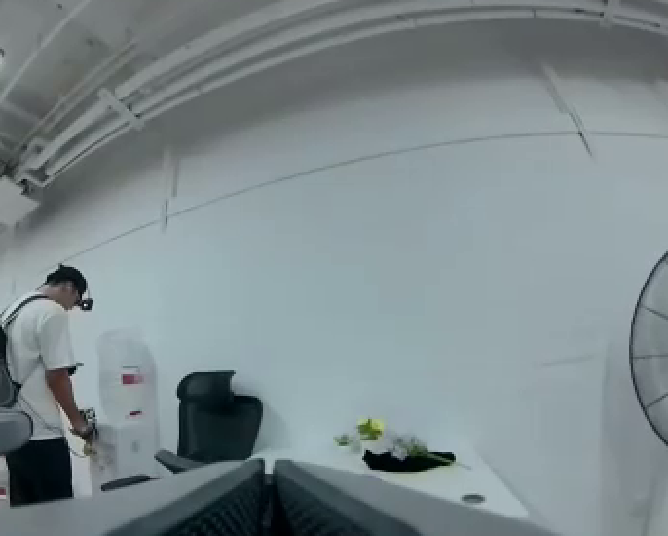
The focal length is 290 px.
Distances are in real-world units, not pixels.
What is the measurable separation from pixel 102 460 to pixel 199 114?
2535 mm

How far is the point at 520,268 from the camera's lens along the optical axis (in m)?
1.24

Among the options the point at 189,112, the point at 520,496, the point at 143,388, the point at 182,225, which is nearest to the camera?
the point at 520,496

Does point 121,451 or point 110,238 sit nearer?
point 121,451

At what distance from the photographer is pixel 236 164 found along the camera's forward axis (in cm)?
176.2

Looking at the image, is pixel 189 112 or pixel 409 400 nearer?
pixel 409 400

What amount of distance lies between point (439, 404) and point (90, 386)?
224.9 cm

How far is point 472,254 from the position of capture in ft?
4.27

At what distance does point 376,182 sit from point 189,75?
4.119 ft

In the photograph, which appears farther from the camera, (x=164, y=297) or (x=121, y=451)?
(x=164, y=297)

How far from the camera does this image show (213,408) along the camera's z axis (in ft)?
3.93

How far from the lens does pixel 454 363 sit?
1.18 meters

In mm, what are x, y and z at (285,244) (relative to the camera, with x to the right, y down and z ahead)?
(-249, -124, 1504)

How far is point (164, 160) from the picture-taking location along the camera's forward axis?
1.96 meters

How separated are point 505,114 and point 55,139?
295.8 centimetres

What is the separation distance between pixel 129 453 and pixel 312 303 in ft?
4.36

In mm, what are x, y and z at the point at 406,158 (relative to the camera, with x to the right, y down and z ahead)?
(381, -565, 1519)

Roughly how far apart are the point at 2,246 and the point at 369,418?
5070mm

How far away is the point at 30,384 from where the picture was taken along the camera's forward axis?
2.560 feet

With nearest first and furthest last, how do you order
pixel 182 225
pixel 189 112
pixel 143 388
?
pixel 143 388
pixel 182 225
pixel 189 112

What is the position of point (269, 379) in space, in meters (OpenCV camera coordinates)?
(-0.299, 0.534, 1.308)

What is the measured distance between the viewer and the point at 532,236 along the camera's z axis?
1.27m

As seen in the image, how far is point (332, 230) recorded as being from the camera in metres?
1.47
